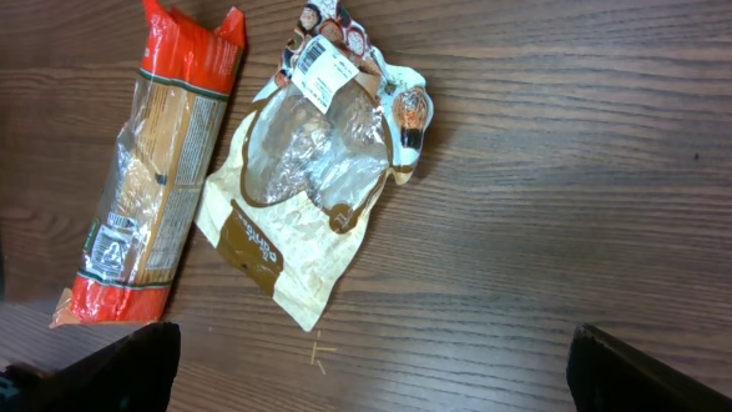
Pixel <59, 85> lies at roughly 0.434 m from the camera.
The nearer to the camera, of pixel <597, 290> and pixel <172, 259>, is pixel <597, 290>.
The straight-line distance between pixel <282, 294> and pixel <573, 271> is 0.217 m.
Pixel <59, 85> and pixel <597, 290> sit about 0.543 m from each other.
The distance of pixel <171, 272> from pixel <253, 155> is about 0.145 m.
